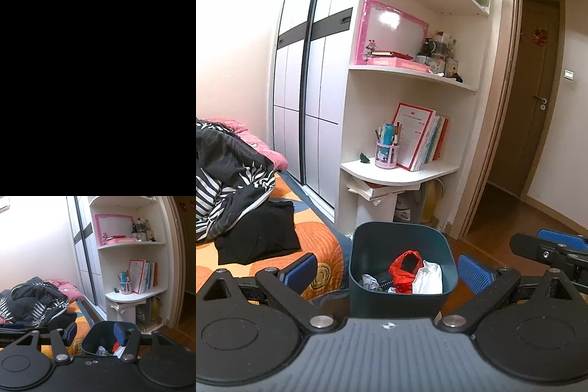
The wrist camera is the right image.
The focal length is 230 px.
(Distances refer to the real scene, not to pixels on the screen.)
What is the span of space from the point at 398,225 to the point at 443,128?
2.309ft

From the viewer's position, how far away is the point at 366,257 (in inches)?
22.98

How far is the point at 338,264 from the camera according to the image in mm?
546

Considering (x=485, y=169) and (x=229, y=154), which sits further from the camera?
(x=485, y=169)

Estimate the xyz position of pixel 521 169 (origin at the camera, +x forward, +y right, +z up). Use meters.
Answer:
(1.920, 1.245, 0.266)

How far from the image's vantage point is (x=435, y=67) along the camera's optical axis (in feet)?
2.90

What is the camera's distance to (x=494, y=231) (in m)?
1.43

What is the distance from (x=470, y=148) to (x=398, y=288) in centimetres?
82.5

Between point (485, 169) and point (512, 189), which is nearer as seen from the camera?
point (485, 169)

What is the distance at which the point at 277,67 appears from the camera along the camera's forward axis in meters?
1.28

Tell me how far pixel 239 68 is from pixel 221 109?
13.27 inches

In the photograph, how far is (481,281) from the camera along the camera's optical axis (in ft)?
0.33

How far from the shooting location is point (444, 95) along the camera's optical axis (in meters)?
1.05

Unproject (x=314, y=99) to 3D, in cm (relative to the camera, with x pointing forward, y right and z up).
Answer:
(107.8, -41.1, 51.6)

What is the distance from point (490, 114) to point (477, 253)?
76.1 cm

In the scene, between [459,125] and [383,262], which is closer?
[383,262]

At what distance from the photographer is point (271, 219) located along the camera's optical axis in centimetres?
51.6

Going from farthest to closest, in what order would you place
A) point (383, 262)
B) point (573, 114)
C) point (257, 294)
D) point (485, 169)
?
point (573, 114) → point (485, 169) → point (383, 262) → point (257, 294)

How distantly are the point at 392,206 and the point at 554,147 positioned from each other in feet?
5.45

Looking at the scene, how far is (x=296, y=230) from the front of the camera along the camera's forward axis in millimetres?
556

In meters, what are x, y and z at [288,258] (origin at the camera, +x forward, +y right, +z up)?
(0.474, -0.240, -0.145)

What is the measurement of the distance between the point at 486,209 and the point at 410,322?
179.0 centimetres

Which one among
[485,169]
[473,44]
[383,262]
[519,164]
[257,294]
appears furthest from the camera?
[519,164]
